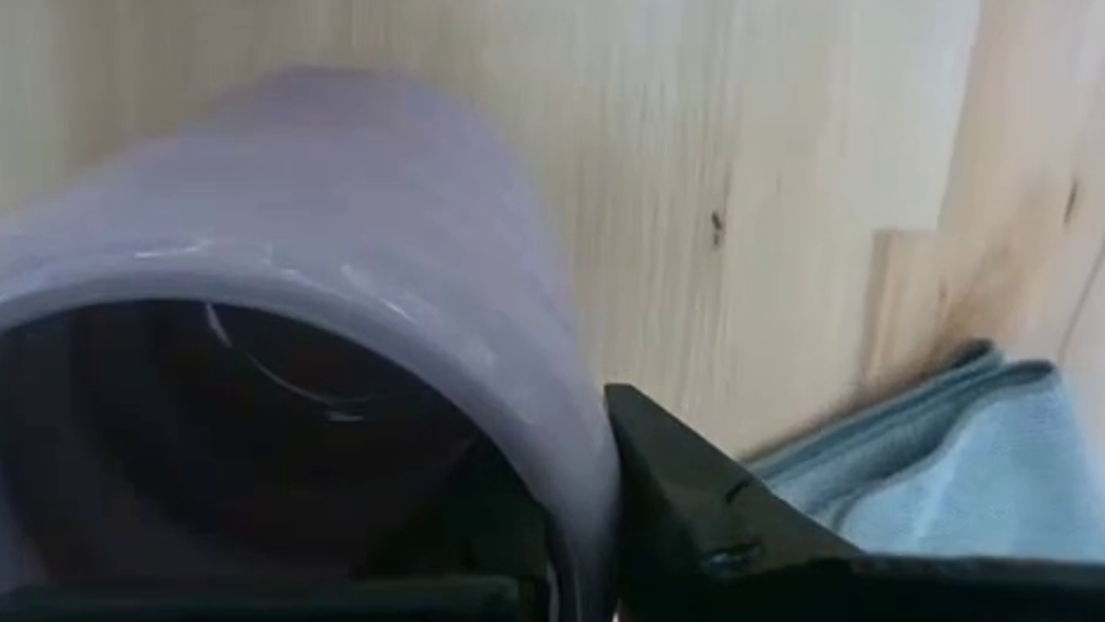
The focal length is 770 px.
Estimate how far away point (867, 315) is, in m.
0.251
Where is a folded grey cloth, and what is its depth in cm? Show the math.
Position in the image: (954, 464)
Endpoints: (792, 446), (1090, 456)
Apparent span = sqrt((1090 - 792)^2 + (456 - 446)^2) = 298 px
True span ≈ 9.3 cm
Distance from the camera = focal length * true span / apparent span = 770 * 9.3 / 298 = 24.0 cm
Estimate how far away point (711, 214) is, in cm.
23.5
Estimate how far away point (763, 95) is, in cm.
22.6
